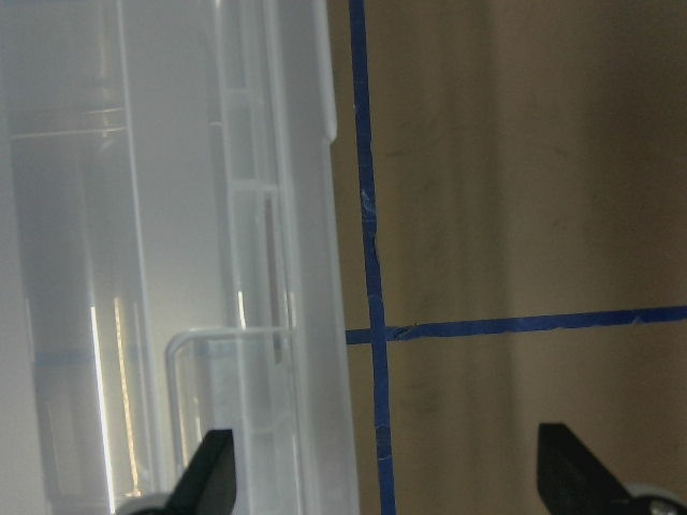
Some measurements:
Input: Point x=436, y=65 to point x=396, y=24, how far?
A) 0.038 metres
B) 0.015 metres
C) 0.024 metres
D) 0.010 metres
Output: A
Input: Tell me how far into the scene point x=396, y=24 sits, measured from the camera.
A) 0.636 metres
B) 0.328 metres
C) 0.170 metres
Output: B
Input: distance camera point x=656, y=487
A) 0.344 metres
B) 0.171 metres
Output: A
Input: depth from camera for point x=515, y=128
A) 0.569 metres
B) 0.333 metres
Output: B
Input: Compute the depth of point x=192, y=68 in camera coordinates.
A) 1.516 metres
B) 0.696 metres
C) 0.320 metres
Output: C
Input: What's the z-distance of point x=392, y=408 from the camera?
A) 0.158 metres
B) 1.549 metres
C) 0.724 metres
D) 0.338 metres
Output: D
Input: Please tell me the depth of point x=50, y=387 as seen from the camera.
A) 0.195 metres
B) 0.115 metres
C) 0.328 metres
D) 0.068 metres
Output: C
